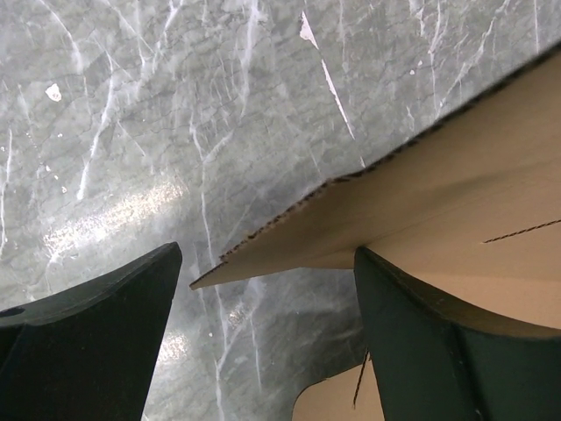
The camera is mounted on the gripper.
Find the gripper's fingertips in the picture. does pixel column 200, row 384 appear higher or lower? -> Pixel column 200, row 384 is lower in the picture.
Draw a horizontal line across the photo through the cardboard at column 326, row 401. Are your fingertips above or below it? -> The fingertips appear above the cardboard at column 326, row 401 in the photo.
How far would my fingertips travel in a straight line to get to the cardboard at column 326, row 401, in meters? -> It measures 0.172 m.
